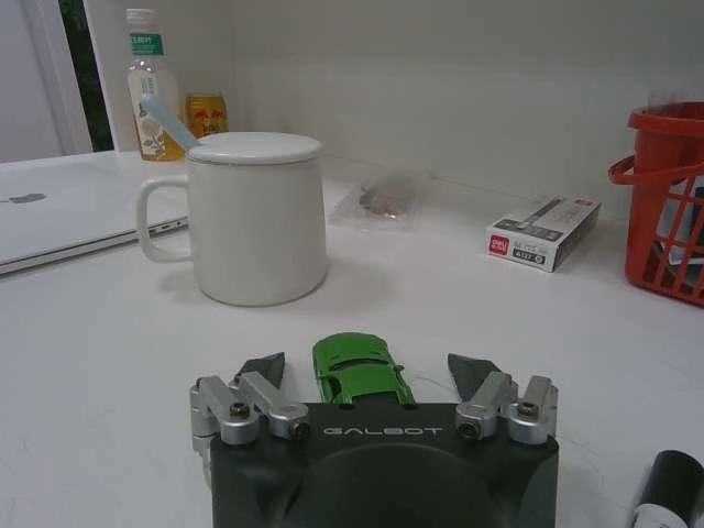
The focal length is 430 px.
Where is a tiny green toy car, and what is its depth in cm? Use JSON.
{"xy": [356, 370], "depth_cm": 19.6}
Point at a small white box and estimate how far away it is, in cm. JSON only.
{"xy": [543, 230], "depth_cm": 34.7}
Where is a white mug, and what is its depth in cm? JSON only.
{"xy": [254, 217], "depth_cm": 25.2}
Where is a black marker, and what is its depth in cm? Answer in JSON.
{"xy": [667, 491], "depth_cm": 14.4}
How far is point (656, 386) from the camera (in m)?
0.21
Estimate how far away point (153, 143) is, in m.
0.64
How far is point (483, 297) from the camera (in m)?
0.29
